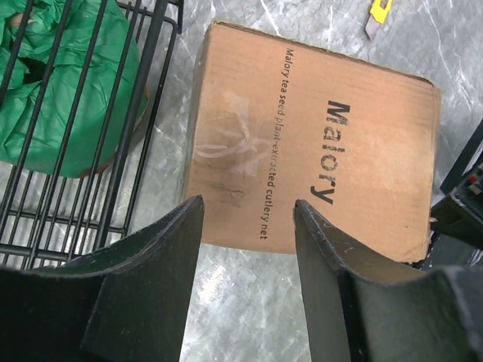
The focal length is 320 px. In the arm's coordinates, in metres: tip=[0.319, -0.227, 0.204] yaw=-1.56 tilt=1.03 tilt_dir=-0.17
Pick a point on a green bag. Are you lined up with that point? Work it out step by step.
Green bag: at (17, 108)
Where the gripper would land, going straight down: (218, 206)
Error right in the picture ≈ -0.117 m
Error up in the picture ≈ 0.051 m
Picture right, in the arm's axes = (cos(yaw), sin(yaw)) = (cos(-1.56), sin(-1.56)) = (0.011, -1.000)
Picture up, in the arm's axes = (-sin(yaw), cos(yaw)) = (1.000, 0.011)
Move = error right × picture right + error up × picture up = -0.117 × (0.011, -1.000) + 0.051 × (1.000, 0.011) = (0.050, 0.118) m
Target = tip + move = (0.319, -0.227) + (0.050, 0.118) = (0.369, -0.109) m
Length of the move = √(0.050² + 0.118²) = 0.128 m
Lined up (within 0.02 m)? 0.128 ≥ 0.02, so no
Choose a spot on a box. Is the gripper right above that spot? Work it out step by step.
Box: at (300, 121)
Where the gripper would land, going straight down: (218, 206)
Error right in the picture ≈ 0.064 m
Error up in the picture ≈ 0.068 m
Picture right, in the arm's axes = (cos(yaw), sin(yaw)) = (cos(-1.56), sin(-1.56)) = (0.011, -1.000)
Picture up, in the arm's axes = (-sin(yaw), cos(yaw)) = (1.000, 0.011)
Move = error right × picture right + error up × picture up = 0.064 × (0.011, -1.000) + 0.068 × (1.000, 0.011) = (0.069, -0.063) m
Target = tip + move = (0.319, -0.227) + (0.069, -0.063) = (0.388, -0.290) m
Length of the move = √(0.069² + (-0.063)²) = 0.093 m
Lined up (within 0.02 m)? 0.093 ≥ 0.02, so no
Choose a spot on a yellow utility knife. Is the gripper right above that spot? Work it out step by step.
Yellow utility knife: at (381, 6)
Where the gripper would land, going straight down: (218, 206)
Error right in the picture ≈ 0.214 m
Error up in the picture ≈ 0.257 m
Picture right, in the arm's axes = (cos(yaw), sin(yaw)) = (cos(-1.56), sin(-1.56)) = (0.011, -1.000)
Picture up, in the arm's axes = (-sin(yaw), cos(yaw)) = (1.000, 0.011)
Move = error right × picture right + error up × picture up = 0.214 × (0.011, -1.000) + 0.257 × (1.000, 0.011) = (0.259, -0.211) m
Target = tip + move = (0.319, -0.227) + (0.259, -0.211) = (0.578, -0.438) m
Length of the move = √(0.259² + (-0.211)²) = 0.334 m
Lined up (within 0.02 m)? 0.334 ≥ 0.02, so no
